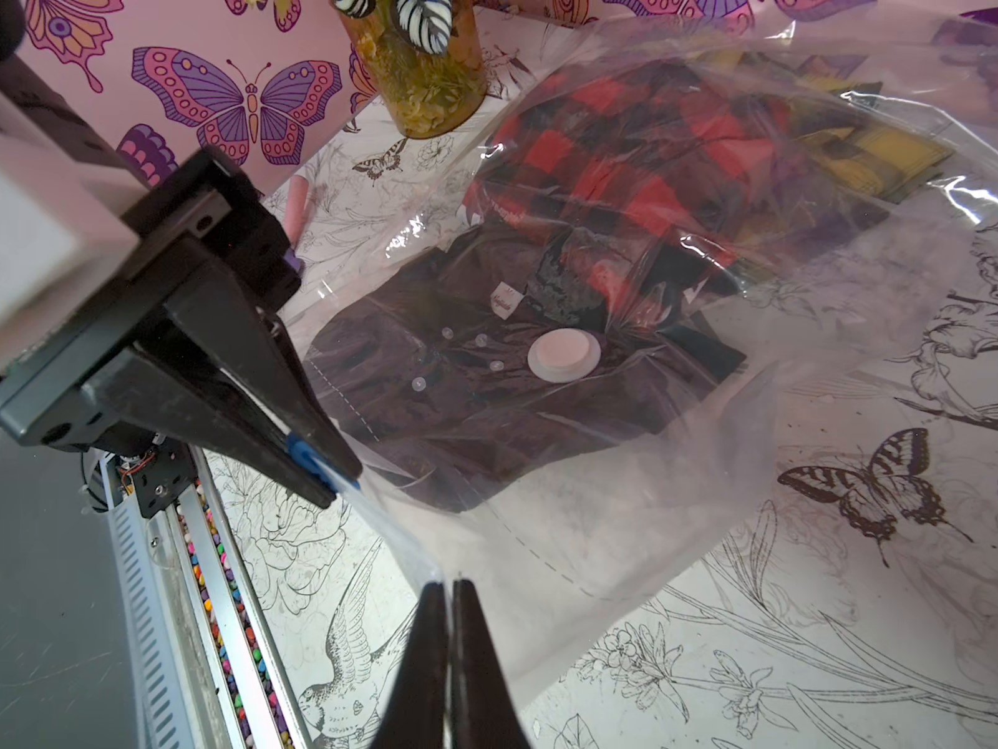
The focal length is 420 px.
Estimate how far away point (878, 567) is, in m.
0.25
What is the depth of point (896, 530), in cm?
25.8
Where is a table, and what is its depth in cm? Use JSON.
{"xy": [831, 615], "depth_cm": 25.2}
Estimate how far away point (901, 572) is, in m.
0.25
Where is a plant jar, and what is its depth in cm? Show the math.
Pixel: (419, 78)
Edges: (368, 71), (481, 49)
Span in pixels = √((481 - 368)² + (71 - 49)²) = 115 px
Physical span ≈ 14.6 cm
Depth = focal length · physical span / span in pixels = 420 · 14.6 / 115 = 53.3 cm
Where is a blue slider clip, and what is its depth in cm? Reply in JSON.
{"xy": [305, 454], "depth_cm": 14.1}
